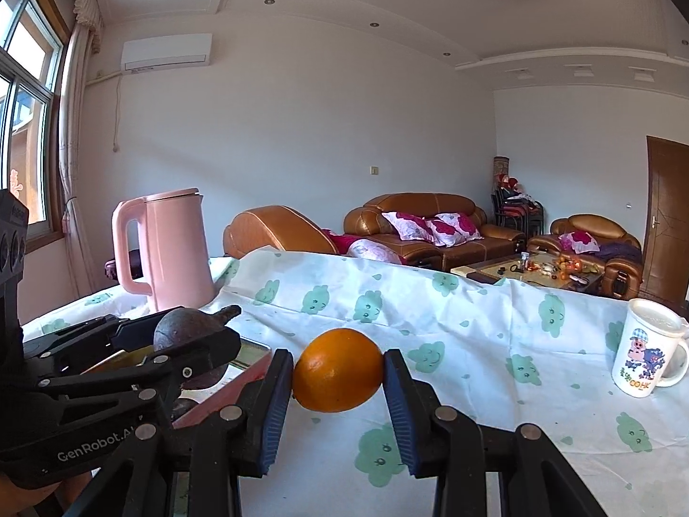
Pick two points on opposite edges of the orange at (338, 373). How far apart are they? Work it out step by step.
Real size ≈ 3.5 cm
Edge pixels: (338, 328), (338, 411)
Apparent size = 411 - 328 = 83 px
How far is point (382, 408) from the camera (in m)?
0.256
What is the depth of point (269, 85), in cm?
218.0
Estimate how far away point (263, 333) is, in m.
0.387
